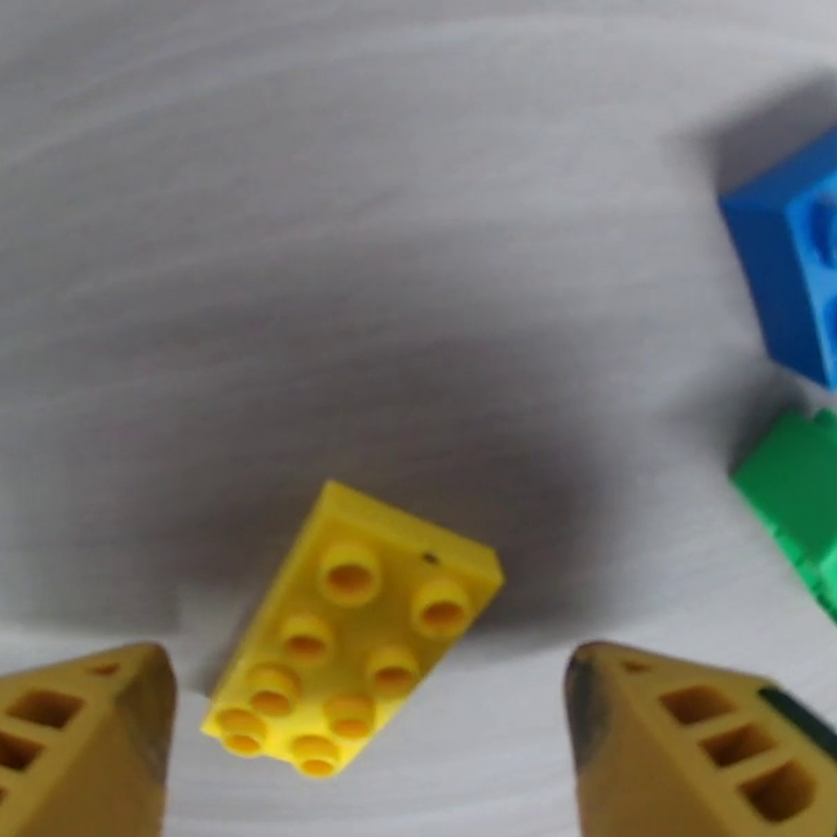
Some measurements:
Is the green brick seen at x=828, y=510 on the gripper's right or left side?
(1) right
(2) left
(1)

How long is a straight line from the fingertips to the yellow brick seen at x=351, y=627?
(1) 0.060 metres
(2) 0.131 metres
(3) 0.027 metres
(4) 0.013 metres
(4)

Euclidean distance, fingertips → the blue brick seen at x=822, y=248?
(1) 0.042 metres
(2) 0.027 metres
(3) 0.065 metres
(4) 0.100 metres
(4)

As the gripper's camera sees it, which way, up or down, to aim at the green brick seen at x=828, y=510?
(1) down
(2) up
(2)

